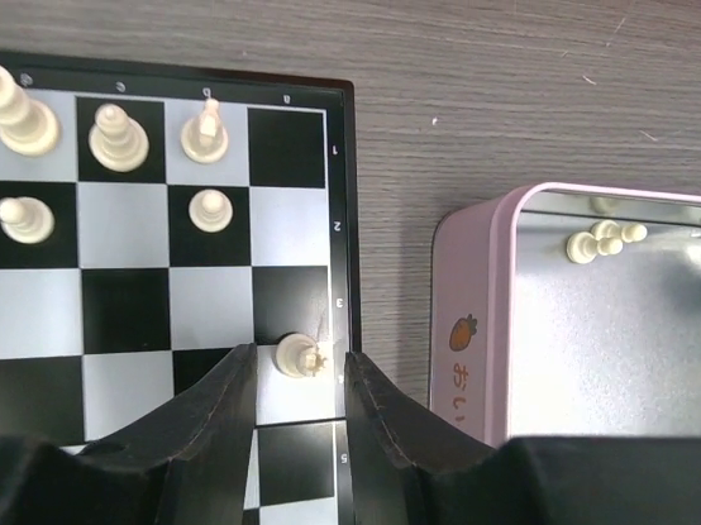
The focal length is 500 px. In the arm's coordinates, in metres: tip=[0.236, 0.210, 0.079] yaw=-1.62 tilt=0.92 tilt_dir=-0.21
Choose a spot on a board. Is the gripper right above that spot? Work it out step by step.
Board: at (39, 310)
Spot straight below the gripper: (275, 351)
Offset right in the picture: about -0.086 m
Offset up in the picture: about 0.015 m
Picture right, in the arm's axes = (cos(yaw), sin(yaw)) = (cos(-1.62), sin(-1.62)) = (-0.049, -0.999)
Picture up, in the arm's axes = (-sin(yaw), cos(yaw)) = (0.999, -0.049)
Move = offset right * picture right + offset up * picture up = -0.086 * (-0.049, -0.999) + 0.015 * (0.999, -0.049) = (0.019, 0.085) m
Target = tip + move = (0.236, 0.210) + (0.019, 0.085) = (0.255, 0.295) m
Distance to move = sqrt(0.019^2 + 0.085^2) = 0.087 m
Lined up (within 0.02 m)? 0.087 >= 0.02, so no
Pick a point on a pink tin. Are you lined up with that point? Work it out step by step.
Pink tin: at (470, 366)
Spot straight below the gripper: (275, 351)
Offset right in the picture: about 0.078 m
Offset up in the picture: about -0.006 m
Picture right, in the arm's axes = (cos(yaw), sin(yaw)) = (cos(-1.62), sin(-1.62)) = (-0.049, -0.999)
Picture up, in the arm's axes = (-sin(yaw), cos(yaw)) = (0.999, -0.049)
Move = offset right * picture right + offset up * picture up = 0.078 * (-0.049, -0.999) + (-0.006) * (0.999, -0.049) = (-0.010, -0.078) m
Target = tip + move = (0.236, 0.210) + (-0.010, -0.078) = (0.226, 0.132) m
Distance to move = sqrt((-0.010)^2 + (-0.078)^2) = 0.079 m
Lined up (within 0.02 m)? 0.079 >= 0.02, so no
